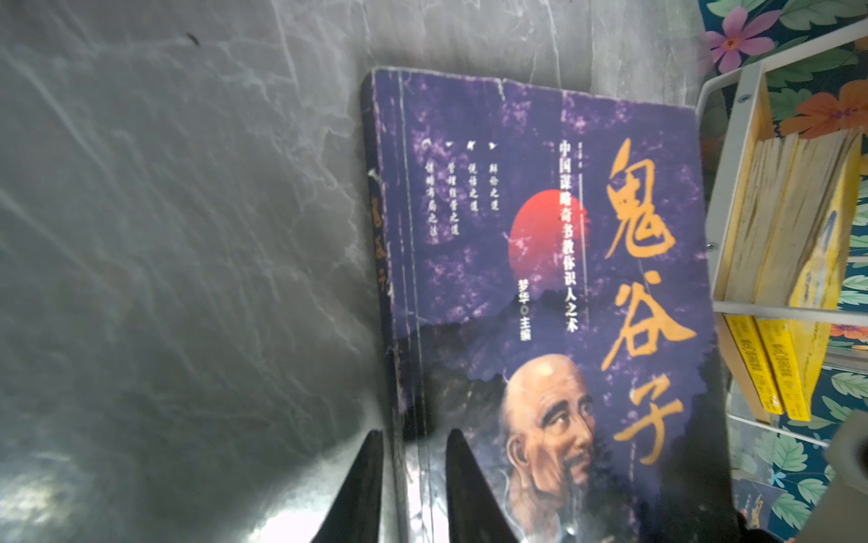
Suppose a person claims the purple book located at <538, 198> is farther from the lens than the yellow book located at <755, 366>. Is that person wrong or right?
wrong
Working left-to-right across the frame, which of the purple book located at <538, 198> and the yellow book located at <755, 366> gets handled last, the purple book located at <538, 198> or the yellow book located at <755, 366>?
the yellow book
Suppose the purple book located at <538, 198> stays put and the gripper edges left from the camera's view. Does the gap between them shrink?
no
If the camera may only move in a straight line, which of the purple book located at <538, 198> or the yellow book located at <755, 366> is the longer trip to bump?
the yellow book
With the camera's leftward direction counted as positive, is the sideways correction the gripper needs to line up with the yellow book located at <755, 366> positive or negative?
negative
